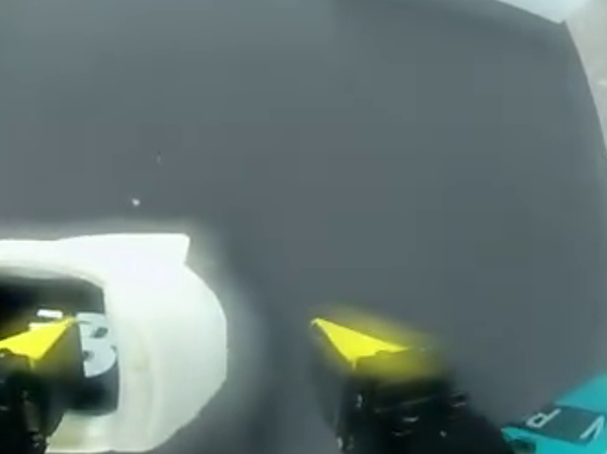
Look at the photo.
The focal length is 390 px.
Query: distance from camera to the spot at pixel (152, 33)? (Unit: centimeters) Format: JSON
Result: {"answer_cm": 20}
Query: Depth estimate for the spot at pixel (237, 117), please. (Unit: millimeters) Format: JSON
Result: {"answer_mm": 206}
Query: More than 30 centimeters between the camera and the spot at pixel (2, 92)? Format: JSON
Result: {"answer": false}
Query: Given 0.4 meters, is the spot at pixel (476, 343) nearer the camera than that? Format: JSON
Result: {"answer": true}
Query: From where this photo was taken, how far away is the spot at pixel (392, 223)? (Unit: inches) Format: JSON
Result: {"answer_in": 9}
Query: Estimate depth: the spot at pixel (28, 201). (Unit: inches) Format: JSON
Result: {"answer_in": 7}
